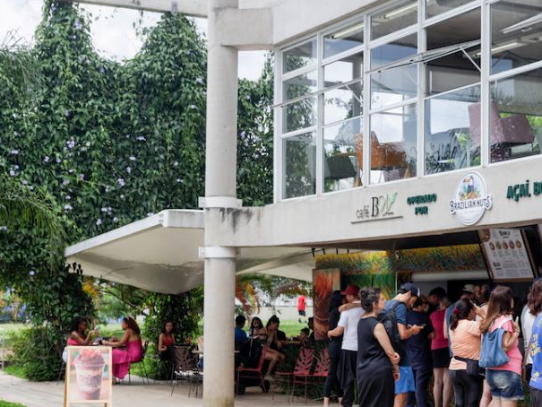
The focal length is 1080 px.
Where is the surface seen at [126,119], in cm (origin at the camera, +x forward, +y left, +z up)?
(2429, 324, 188)

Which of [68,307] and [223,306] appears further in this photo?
[68,307]

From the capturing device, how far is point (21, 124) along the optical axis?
2290 centimetres

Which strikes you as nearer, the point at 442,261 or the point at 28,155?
the point at 442,261

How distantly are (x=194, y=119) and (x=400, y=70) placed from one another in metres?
11.6

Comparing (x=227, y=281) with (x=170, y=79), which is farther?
(x=170, y=79)

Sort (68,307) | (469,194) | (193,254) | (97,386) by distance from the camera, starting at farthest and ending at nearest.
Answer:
(68,307) > (193,254) > (97,386) > (469,194)

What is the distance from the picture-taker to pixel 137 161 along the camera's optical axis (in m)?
24.4

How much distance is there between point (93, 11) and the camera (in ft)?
79.6

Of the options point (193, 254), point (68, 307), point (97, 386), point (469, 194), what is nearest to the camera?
point (469, 194)

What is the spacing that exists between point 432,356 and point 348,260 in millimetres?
3887

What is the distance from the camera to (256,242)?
1609cm

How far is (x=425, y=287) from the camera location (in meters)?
16.2

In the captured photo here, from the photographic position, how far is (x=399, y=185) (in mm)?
13264

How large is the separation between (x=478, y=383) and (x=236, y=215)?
645 cm

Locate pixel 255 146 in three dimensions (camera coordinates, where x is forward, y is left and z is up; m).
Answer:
(26.41, 0.37, 1.39)

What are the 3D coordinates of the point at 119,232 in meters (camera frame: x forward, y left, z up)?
(18.11, 2.54, -0.49)

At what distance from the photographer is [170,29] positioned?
82.1 feet

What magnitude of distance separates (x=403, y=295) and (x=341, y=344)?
2.51 m

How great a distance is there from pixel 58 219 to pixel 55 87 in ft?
10.1

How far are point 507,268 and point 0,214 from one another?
9112 millimetres

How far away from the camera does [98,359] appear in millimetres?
14839

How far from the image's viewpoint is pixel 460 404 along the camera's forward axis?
1127cm
